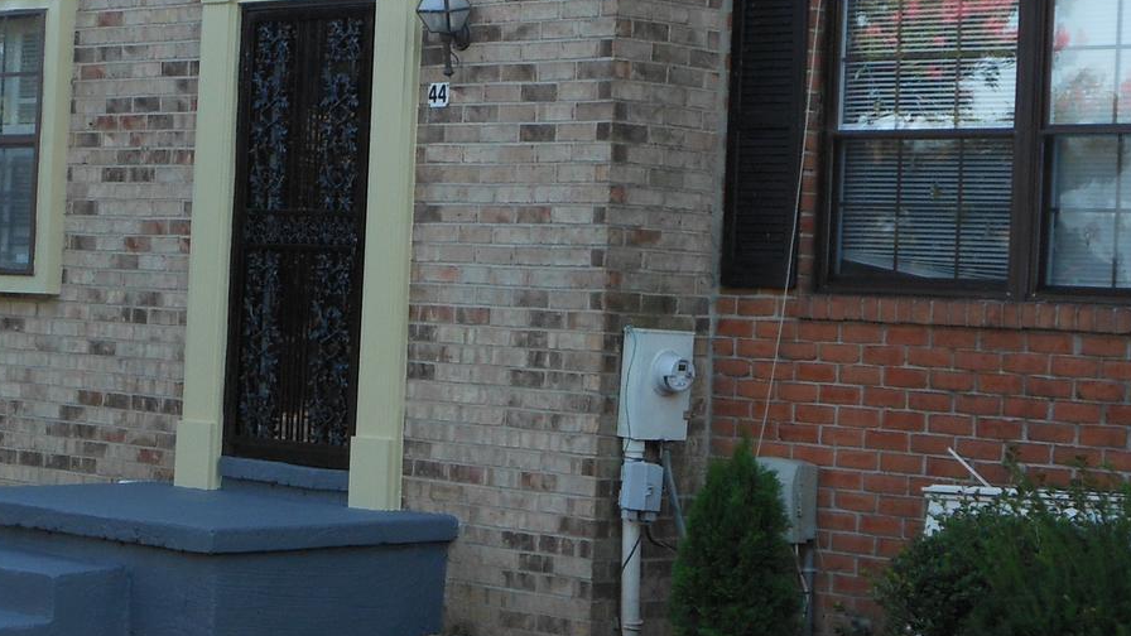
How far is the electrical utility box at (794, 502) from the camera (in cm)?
1238.3
